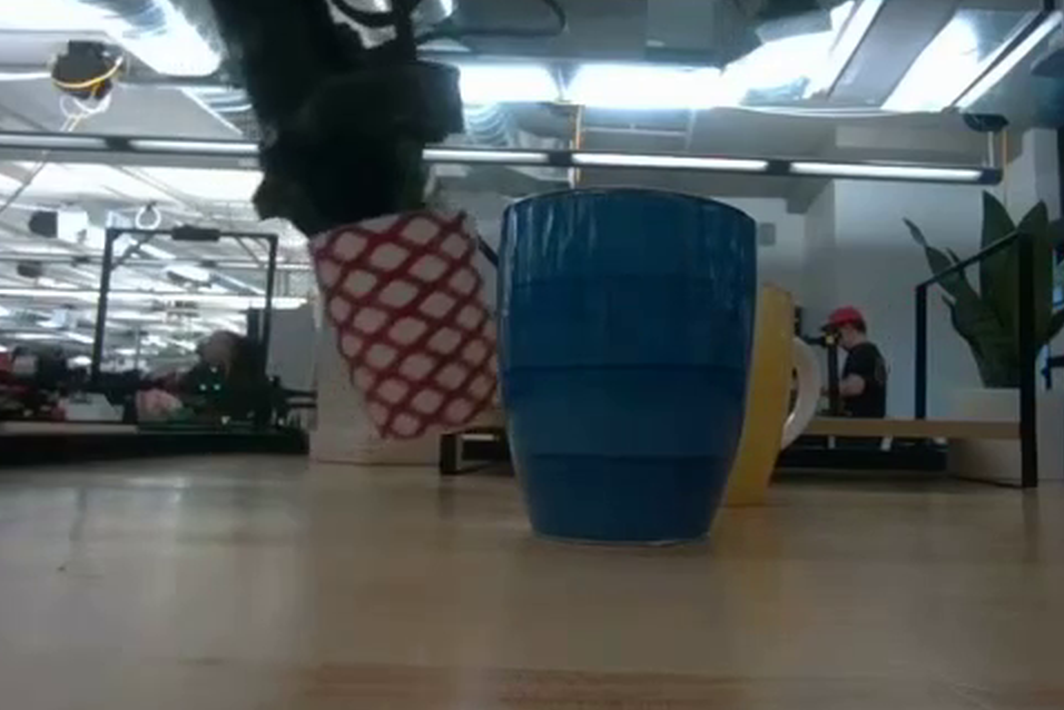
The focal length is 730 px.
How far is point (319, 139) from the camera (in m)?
0.32
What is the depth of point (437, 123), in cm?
43.1
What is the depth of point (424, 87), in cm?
33.2
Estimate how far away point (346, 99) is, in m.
0.31
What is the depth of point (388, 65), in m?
0.32
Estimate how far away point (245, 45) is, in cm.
35.5
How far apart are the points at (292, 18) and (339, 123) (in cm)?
10.0
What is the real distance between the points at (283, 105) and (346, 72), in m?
0.07
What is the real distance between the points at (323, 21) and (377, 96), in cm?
9.5
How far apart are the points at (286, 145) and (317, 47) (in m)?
0.06
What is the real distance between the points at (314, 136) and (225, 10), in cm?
11.3
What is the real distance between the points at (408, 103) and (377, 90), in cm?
1.4
